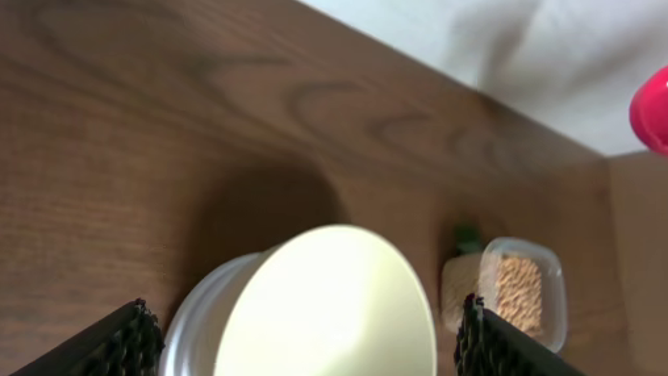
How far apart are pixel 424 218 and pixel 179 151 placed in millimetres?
284

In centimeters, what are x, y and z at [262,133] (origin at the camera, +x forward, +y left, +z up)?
(35.7, 6.1, 4.6)

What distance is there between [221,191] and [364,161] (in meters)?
0.16

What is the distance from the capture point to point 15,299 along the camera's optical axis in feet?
0.76

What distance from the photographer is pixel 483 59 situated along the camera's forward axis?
524 millimetres

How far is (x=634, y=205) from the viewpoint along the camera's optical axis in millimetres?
854

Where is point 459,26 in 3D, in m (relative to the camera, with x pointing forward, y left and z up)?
(0.455, -0.132, 0.171)

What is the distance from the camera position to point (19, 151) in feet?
0.79

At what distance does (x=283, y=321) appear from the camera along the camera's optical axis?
303 mm

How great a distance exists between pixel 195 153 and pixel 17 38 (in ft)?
0.42

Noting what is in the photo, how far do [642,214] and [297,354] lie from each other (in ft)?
2.69

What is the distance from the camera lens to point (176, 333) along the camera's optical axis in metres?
0.27

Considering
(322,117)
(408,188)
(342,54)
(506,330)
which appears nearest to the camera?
(506,330)

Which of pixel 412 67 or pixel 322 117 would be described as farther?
pixel 412 67

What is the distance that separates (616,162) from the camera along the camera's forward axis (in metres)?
0.89

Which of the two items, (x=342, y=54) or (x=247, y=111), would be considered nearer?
(x=247, y=111)

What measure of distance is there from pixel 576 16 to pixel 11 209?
50.9cm

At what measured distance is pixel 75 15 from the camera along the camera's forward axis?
270 millimetres

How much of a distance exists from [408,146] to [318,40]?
155 mm

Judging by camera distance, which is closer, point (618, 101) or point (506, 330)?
point (506, 330)

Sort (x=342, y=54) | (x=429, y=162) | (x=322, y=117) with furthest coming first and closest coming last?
(x=429, y=162) → (x=342, y=54) → (x=322, y=117)

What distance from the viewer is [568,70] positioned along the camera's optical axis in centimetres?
54.9

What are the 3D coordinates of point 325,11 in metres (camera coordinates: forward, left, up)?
(0.422, 0.009, 0.177)
